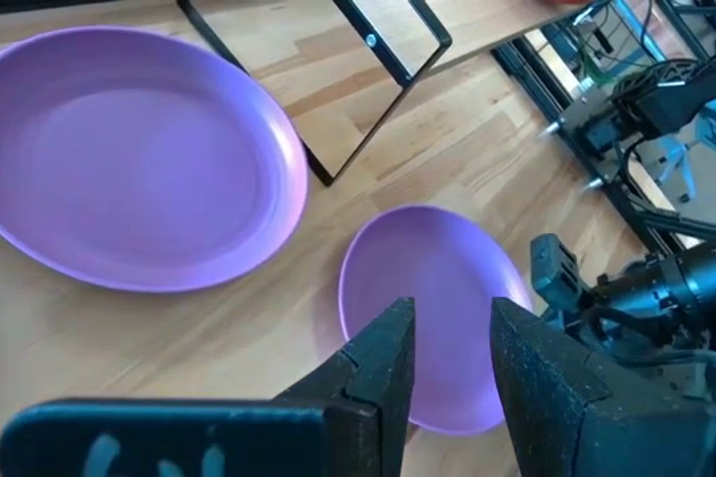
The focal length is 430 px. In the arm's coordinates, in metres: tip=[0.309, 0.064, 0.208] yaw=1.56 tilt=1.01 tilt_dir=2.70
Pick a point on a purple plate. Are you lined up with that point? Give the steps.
Purple plate: pixel (149, 167)
Going straight down, the gripper lands at: (243, 421)
Error right in the picture ~ -0.098 m
Error up in the picture ~ 0.156 m
Picture right, in the arm's axes = (cos(yaw), sin(yaw)) = (cos(1.56), sin(1.56)) = (0.011, 1.000)
Picture up, in the arm's axes = (-sin(yaw), cos(yaw)) = (-1.000, 0.011)
Move = error right * picture right + error up * picture up = -0.098 * (0.011, 1.000) + 0.156 * (-1.000, 0.011) = (-0.157, -0.096) m
New position = tip + move = (0.309, 0.064) + (-0.157, -0.096) = (0.152, -0.032) m
Length of the move = sqrt((-0.157)**2 + (-0.096)**2) = 0.184 m
Lined up (within 0.02 m)? 0.184 >= 0.02, so no
